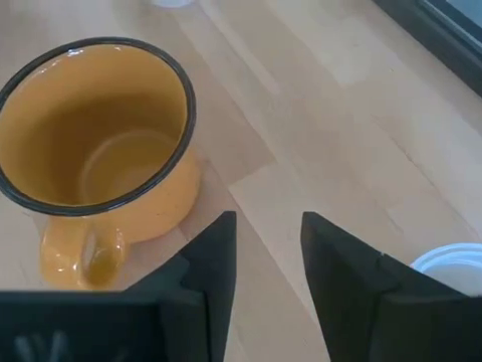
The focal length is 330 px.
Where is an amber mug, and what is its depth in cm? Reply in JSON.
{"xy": [88, 157], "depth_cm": 25.4}
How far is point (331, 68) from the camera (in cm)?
30.6
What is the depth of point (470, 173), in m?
0.259
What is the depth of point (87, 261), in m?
0.182
